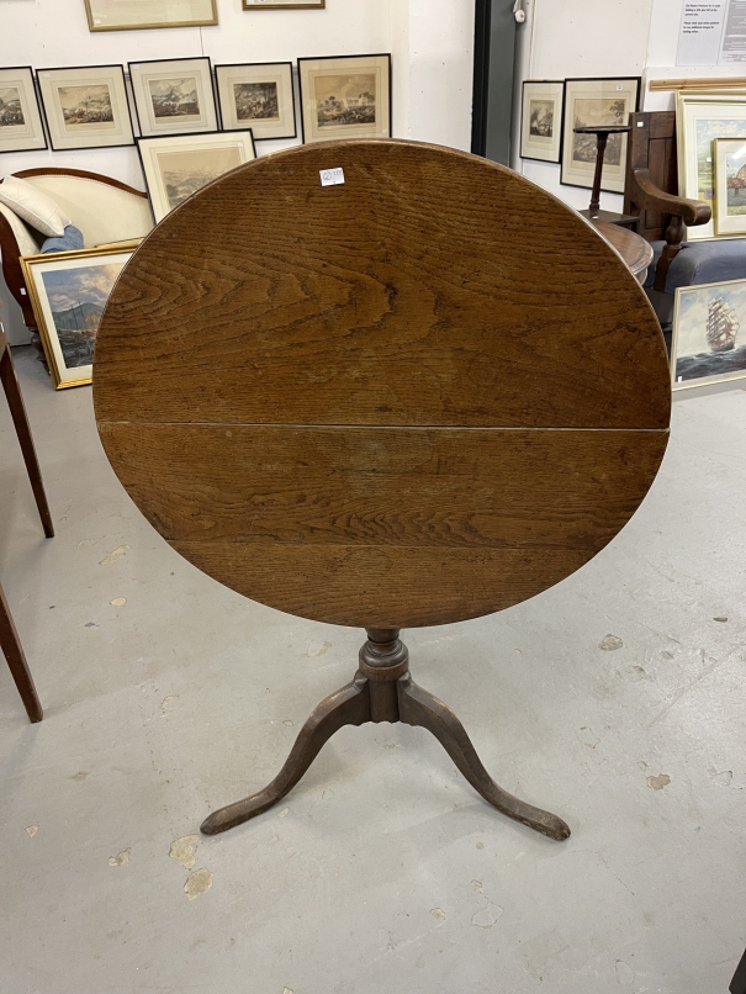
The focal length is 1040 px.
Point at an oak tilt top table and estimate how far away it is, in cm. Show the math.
Pixel: (380, 407)
Endpoints: (262, 160), (567, 831)
Size in the image = √((567 - 262)² + (831 - 160)²) = 737 px
True size ≈ 107.9 cm
Distance from the camera = focal length × true size / size in the image = 1040 × 107.9 / 737 = 152.3 cm
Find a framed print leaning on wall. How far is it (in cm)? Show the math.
Pixel: (72, 306)
Endpoints: (59, 389), (78, 252)
Size in the image = √((78 - 59)² + (389 - 252)²) = 138 px
True size ≈ 48.7 cm
Distance from the camera = focal length × true size / size in the image = 1040 × 48.7 / 138 = 367.0 cm
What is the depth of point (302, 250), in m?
1.467
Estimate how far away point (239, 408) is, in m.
1.545
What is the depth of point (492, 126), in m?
4.452
